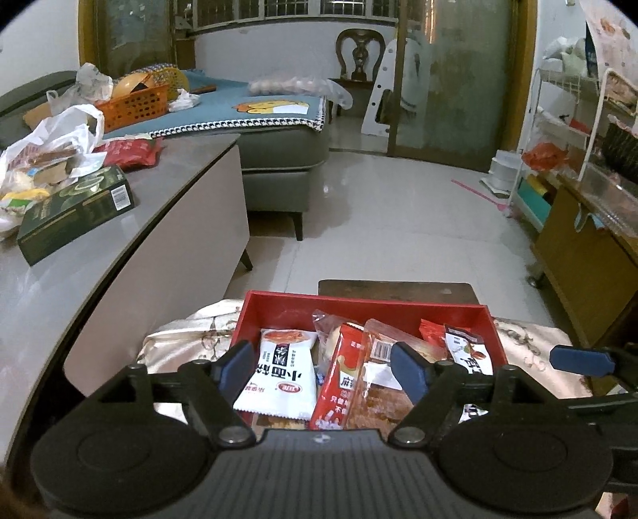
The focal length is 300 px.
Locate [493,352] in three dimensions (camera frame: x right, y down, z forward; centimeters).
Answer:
(18.8, 8.3, 28.0)

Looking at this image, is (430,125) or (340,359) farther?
(430,125)

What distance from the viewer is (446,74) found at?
1332 millimetres

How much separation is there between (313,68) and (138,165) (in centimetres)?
259.2

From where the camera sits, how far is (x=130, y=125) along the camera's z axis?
0.746 metres

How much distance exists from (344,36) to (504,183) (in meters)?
2.030

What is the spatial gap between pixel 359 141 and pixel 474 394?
203.1cm

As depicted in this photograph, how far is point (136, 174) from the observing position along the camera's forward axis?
17.36 inches

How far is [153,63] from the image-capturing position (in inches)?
52.71

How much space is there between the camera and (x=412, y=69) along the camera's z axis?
136.9cm

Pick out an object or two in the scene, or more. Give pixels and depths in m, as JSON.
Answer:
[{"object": "red box", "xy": [360, 306], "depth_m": 0.321}, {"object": "green carton", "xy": [76, 213], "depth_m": 0.282}]

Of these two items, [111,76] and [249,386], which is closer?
[249,386]

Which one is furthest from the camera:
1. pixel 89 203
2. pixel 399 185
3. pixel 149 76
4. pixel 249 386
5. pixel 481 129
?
pixel 481 129

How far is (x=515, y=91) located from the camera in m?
1.191

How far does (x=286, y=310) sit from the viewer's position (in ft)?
1.089

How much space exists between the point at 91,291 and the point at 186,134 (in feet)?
2.030

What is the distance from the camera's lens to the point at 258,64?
2337 millimetres

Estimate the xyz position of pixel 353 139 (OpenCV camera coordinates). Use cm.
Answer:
(22.0, -94.9, 189.7)
